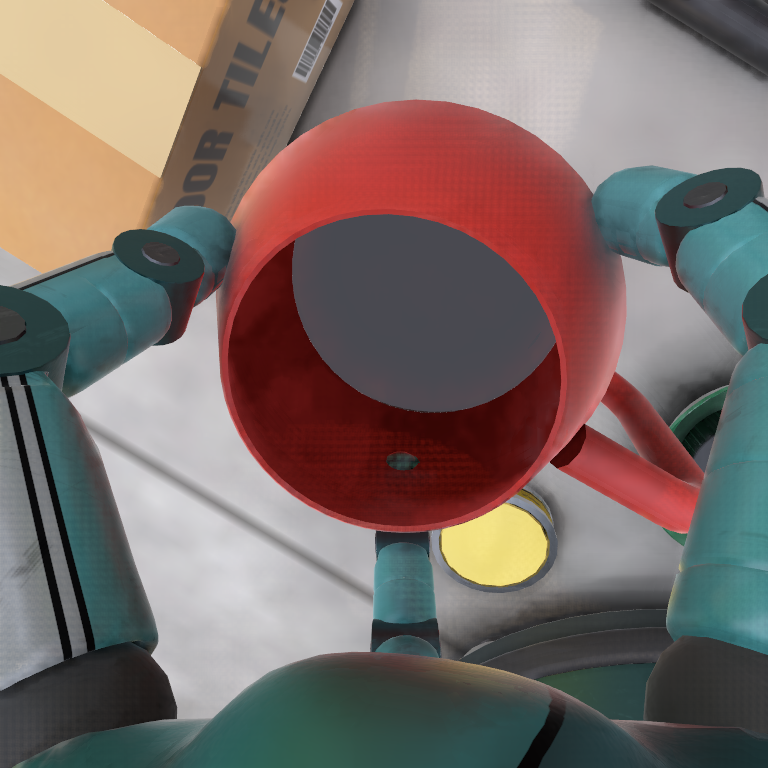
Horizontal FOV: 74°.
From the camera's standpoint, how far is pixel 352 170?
0.10 meters

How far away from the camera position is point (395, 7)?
0.30 m

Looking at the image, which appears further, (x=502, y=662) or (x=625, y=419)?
(x=502, y=662)

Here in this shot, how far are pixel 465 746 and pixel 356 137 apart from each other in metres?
0.11

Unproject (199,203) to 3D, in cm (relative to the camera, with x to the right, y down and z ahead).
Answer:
(-9.8, -9.6, 27.0)

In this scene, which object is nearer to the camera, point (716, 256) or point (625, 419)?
point (716, 256)

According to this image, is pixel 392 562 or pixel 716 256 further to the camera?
pixel 392 562

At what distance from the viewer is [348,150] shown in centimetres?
10.4

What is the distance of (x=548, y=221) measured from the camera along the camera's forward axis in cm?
9.9

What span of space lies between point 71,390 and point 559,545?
423 millimetres

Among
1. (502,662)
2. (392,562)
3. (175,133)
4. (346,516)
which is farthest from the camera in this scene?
(502,662)

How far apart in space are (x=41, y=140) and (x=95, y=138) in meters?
0.03

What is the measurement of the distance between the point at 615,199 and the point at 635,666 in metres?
0.36

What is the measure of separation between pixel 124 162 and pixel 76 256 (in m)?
0.05

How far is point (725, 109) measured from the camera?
293 millimetres

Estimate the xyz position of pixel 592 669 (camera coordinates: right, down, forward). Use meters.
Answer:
(0.147, 0.201, 0.357)

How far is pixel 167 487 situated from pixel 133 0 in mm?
386

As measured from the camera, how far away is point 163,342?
4.13 inches

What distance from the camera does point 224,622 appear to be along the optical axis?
0.54 m

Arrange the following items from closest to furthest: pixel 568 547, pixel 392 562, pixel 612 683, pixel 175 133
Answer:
pixel 392 562 → pixel 175 133 → pixel 612 683 → pixel 568 547

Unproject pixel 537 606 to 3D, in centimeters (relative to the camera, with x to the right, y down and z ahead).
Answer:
(13.9, 20.1, 45.8)

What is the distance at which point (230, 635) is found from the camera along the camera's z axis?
0.54 meters

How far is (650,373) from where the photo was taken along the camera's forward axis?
1.179 ft
